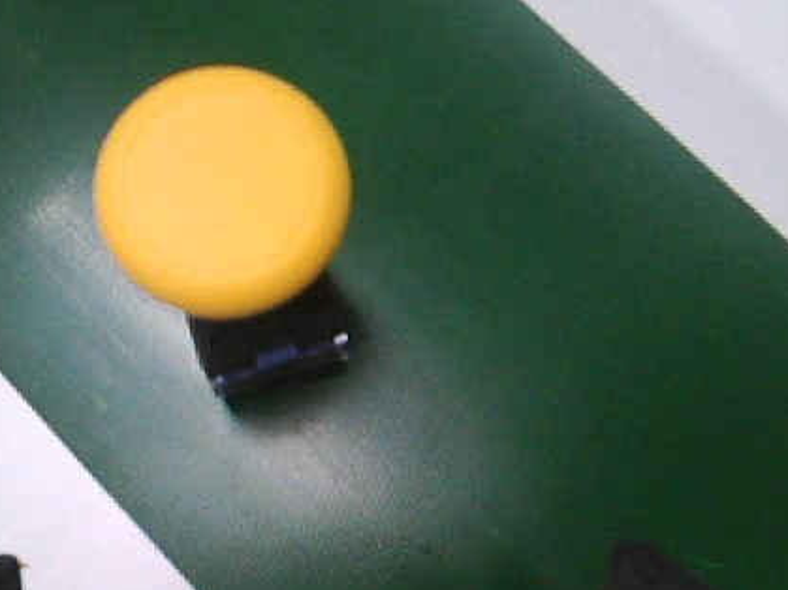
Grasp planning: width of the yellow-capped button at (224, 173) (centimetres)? 2.9 centimetres, roughly.
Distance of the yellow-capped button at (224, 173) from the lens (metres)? Its depth is about 0.099 metres.
